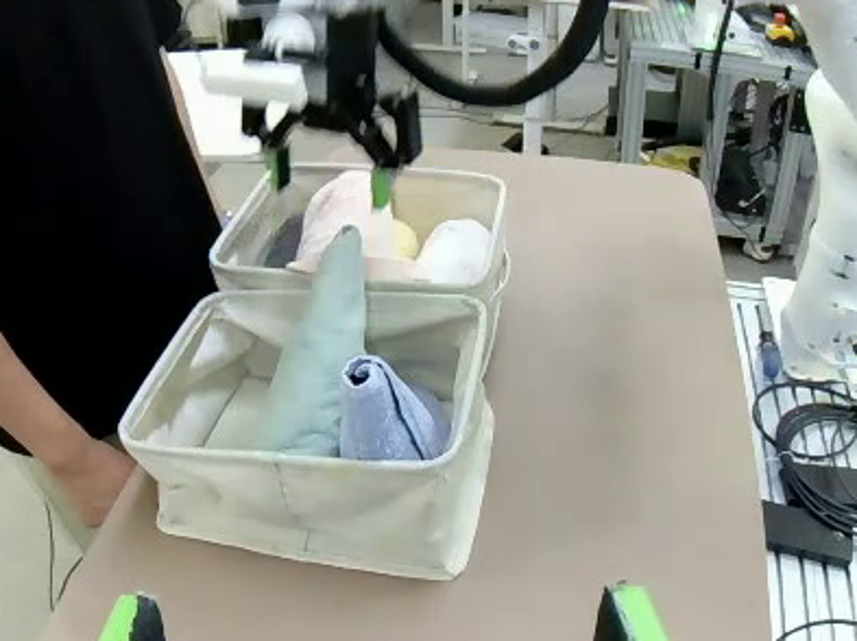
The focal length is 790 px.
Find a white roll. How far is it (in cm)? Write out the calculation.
Location: (456, 251)
Edge pixels: (424, 246), (490, 259)
Size in pixels = sqrt((490 - 424)^2 + (259 - 246)^2) = 67 px
Physical size: about 7.3 cm
Depth = focal length * physical size / size in pixels = 790 * 7.3 / 67 = 86.1 cm
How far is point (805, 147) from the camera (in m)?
2.186
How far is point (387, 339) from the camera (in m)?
0.734
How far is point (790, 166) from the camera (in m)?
2.226
